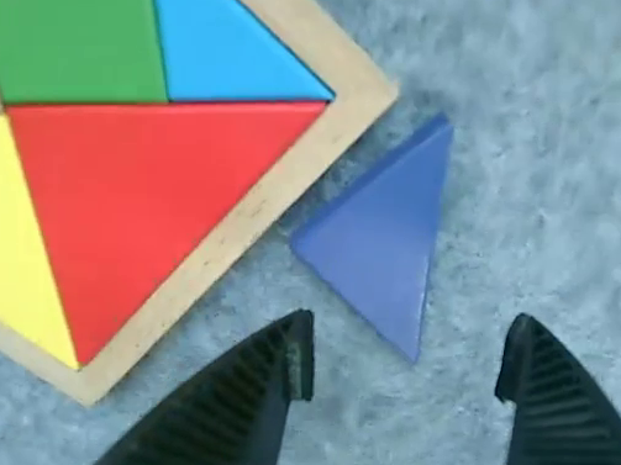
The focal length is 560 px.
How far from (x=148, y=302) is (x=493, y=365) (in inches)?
3.73

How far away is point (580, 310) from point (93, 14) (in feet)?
0.447

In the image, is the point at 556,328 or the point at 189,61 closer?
the point at 189,61

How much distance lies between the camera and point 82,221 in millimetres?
136

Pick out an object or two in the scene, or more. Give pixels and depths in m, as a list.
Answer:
- dark blue triangle [387, 228]: 0.129 m

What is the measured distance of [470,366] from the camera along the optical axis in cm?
15.5

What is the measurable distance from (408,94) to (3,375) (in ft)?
0.459

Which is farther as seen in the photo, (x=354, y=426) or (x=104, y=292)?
(x=354, y=426)

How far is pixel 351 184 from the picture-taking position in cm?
13.3

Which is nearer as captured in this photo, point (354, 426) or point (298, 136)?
point (298, 136)

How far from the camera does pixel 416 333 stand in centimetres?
14.1

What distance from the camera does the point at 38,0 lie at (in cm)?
11.6

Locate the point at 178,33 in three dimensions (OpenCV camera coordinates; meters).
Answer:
(-0.027, -0.041, 0.116)

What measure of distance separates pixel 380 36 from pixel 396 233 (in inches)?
1.75

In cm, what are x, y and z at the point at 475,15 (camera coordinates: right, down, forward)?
(3.6, -4.7, 11.8)

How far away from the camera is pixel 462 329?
151mm

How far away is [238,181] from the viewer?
0.422 ft

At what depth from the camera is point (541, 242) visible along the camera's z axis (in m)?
0.138
